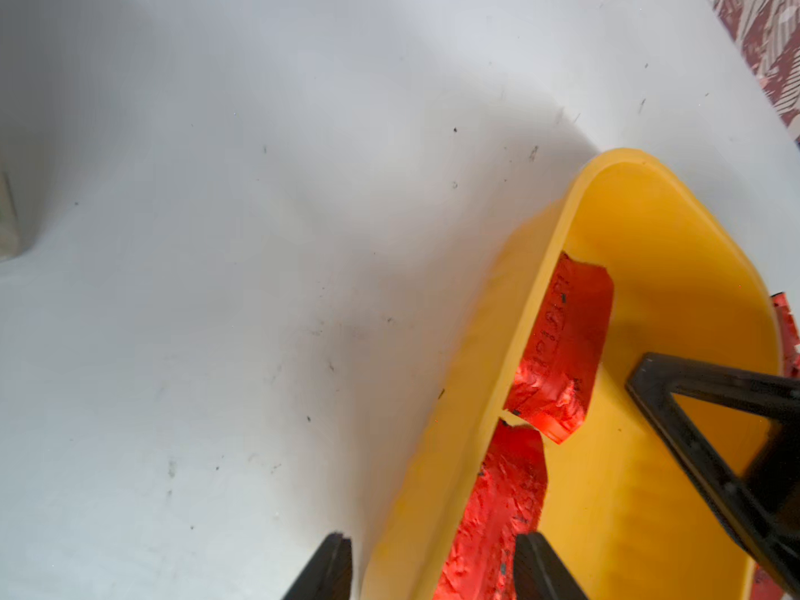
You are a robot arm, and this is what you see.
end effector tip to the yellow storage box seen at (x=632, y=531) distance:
175 mm
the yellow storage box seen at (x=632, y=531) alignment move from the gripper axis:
112 mm to the right, 105 mm down
